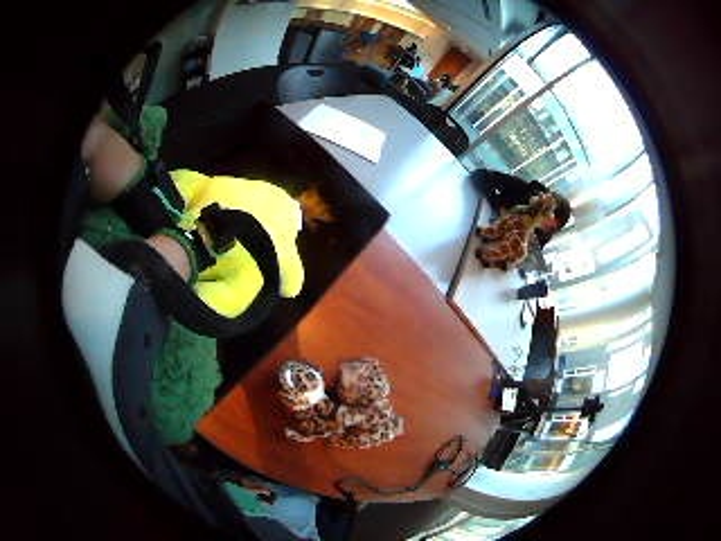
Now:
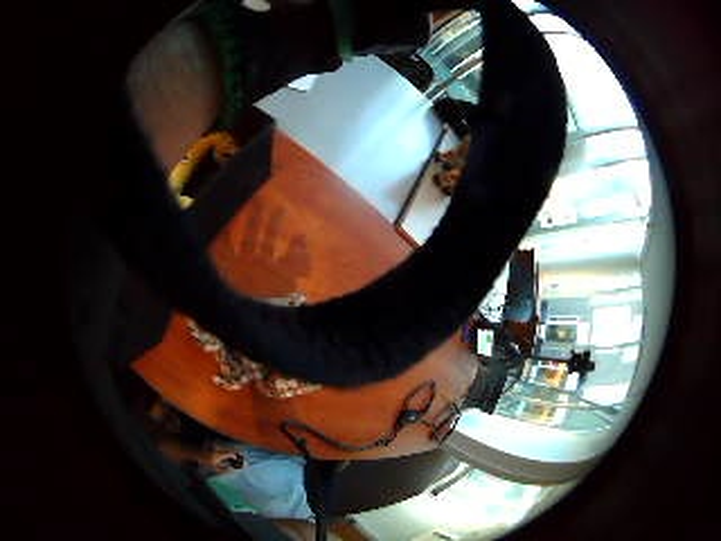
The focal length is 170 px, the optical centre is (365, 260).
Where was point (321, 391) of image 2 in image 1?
[374, 445]
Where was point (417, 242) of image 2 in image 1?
[465, 315]
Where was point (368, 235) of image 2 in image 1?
[426, 307]
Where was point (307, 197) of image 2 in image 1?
[381, 271]
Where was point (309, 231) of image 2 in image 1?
[383, 302]
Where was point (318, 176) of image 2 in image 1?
[390, 252]
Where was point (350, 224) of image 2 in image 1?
[413, 297]
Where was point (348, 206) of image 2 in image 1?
[412, 280]
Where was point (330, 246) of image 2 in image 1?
[398, 317]
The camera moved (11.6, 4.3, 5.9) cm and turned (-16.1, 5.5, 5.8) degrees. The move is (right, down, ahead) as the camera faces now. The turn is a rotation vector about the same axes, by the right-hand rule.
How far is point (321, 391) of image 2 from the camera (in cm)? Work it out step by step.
In image 1: (374, 445)
Lens distortion: too large to triangulate
Depth ≈ 29.4 cm
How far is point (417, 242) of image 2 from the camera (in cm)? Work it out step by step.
In image 1: (465, 315)
Lens distortion: too large to triangulate
Depth ≈ 44.7 cm
